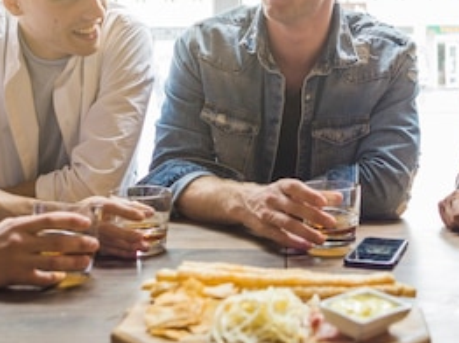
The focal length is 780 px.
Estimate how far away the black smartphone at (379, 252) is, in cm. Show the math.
Edges: (347, 254), (402, 257)
Physical size across the view ≈ 10.1 cm
Apparent size = √((402 - 347)² + (257 - 254)²) = 55 px
Depth = focal length × physical size / apparent size = 780 × 10.1 / 55 = 143.2 cm
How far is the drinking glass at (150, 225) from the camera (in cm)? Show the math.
Edges: (145, 185), (145, 257)
Physical size across the view ≈ 13.8 cm
Apparent size = 257 - 185 = 72 px
Depth = focal length × physical size / apparent size = 780 × 13.8 / 72 = 149.5 cm
